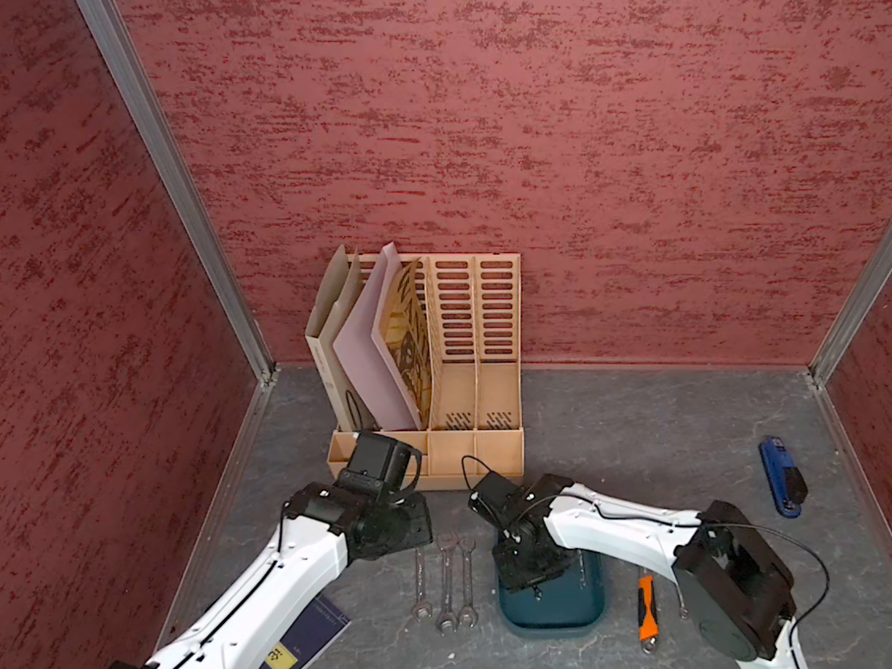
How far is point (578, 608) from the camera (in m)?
0.90
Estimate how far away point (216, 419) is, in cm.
108.8
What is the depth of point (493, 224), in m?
1.01
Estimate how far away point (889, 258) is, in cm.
103.6
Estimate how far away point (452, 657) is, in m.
0.85
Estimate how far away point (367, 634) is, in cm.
87.9
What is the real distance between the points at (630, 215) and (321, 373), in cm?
57.0
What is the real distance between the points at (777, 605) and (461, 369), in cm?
81.9
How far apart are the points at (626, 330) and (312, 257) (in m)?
0.62
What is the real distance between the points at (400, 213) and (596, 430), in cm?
53.1
